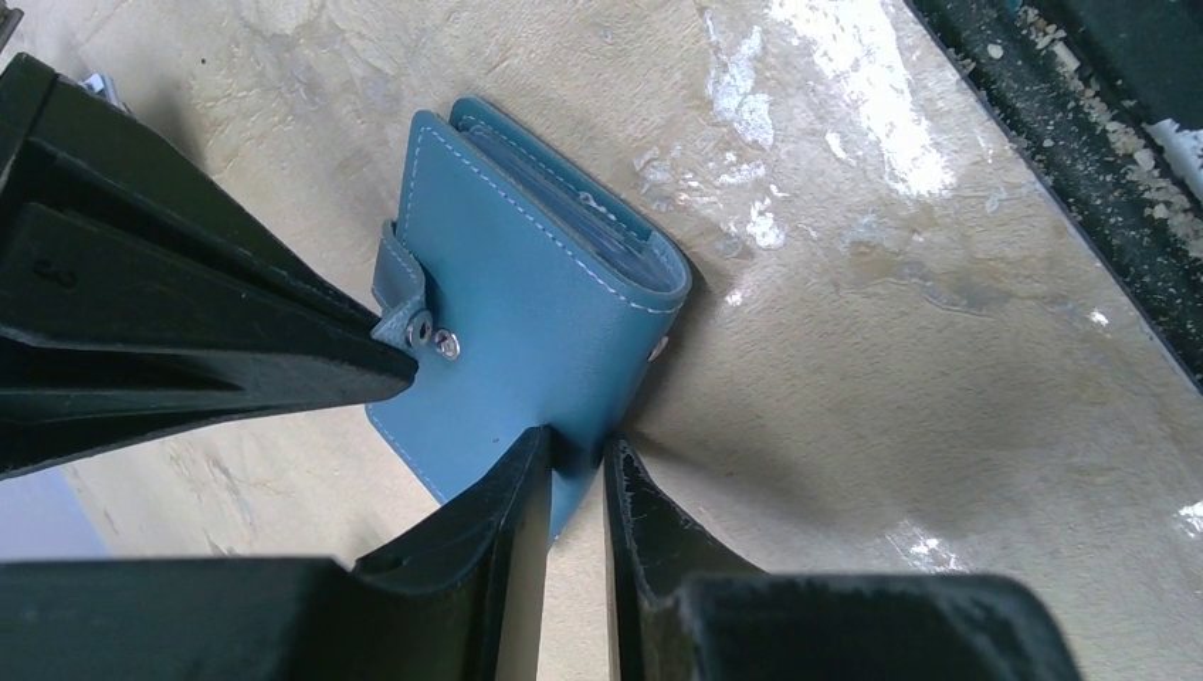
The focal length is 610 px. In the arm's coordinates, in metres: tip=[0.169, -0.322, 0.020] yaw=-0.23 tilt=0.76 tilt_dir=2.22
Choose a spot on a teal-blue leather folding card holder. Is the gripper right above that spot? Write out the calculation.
Teal-blue leather folding card holder: at (532, 283)
Going straight down, the gripper lands at: (578, 445)
Error right in the picture: about -0.007 m
Error up in the picture: about 0.040 m
Picture right, in the arm's axes = (cos(yaw), sin(yaw)) = (cos(-0.23), sin(-0.23)) = (0.974, -0.228)
Picture up, in the arm's axes = (-sin(yaw), cos(yaw)) = (0.228, 0.974)
Move = error right * picture right + error up * picture up = -0.007 * (0.974, -0.228) + 0.040 * (0.228, 0.974) = (0.002, 0.041) m
Goal = tip + move = (0.169, -0.322) + (0.002, 0.041) = (0.171, -0.281) m
Length of the move = sqrt(0.002^2 + 0.041^2) = 0.041 m
Lined up (within 0.02 m)? 0.041 >= 0.02, so no
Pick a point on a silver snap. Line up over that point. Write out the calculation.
Silver snap: at (444, 339)
Going straight down, the gripper lands at: (578, 445)
Error right in the picture: about -0.038 m
Error up in the picture: about 0.021 m
Picture right, in the arm's axes = (cos(yaw), sin(yaw)) = (cos(-0.23), sin(-0.23)) = (0.974, -0.228)
Picture up, in the arm's axes = (-sin(yaw), cos(yaw)) = (0.228, 0.974)
Move = error right * picture right + error up * picture up = -0.038 * (0.974, -0.228) + 0.021 * (0.228, 0.974) = (-0.032, 0.029) m
Goal = tip + move = (0.169, -0.322) + (-0.032, 0.029) = (0.137, -0.293) m
Length of the move = sqrt((-0.032)^2 + 0.029^2) = 0.043 m
Lined up to begin with (within 0.02 m)? 0.043 >= 0.02, so no
